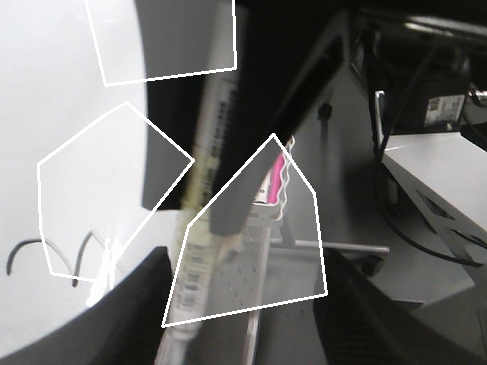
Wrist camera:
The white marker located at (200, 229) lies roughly 0.8 inches from the fingertips.
